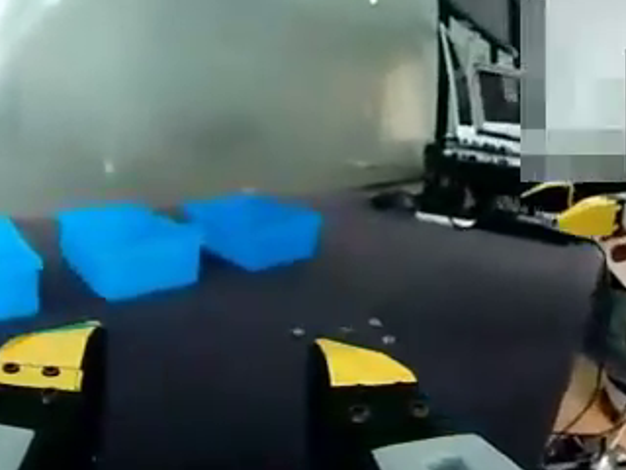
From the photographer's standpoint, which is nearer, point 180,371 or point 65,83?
point 180,371

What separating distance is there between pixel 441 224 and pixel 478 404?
528 mm

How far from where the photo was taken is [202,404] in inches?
9.65

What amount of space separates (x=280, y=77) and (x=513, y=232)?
0.604 m

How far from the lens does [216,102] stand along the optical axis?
30.84 inches

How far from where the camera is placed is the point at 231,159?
85.3 cm

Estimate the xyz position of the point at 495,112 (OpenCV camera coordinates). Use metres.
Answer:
(0.694, -0.403, 1.383)

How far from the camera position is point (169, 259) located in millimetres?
390

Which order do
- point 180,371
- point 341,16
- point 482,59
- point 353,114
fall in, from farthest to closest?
point 482,59
point 353,114
point 341,16
point 180,371

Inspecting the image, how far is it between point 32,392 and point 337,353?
73 mm

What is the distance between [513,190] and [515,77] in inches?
36.60

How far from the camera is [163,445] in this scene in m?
0.202

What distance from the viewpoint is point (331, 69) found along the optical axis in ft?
3.353

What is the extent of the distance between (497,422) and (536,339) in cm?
13.7

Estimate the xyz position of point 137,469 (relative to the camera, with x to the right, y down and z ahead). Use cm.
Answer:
(-8.0, 12.8, 18.0)

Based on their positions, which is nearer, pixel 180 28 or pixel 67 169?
pixel 67 169

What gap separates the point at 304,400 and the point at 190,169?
62.0cm

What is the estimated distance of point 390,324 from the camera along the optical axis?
379 mm

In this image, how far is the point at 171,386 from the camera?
0.839ft

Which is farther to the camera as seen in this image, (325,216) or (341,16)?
(341,16)

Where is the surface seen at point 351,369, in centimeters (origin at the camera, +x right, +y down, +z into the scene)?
(1.0, 3.3, 9.8)

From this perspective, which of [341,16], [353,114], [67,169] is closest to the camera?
[67,169]

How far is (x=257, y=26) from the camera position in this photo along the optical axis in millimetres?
810
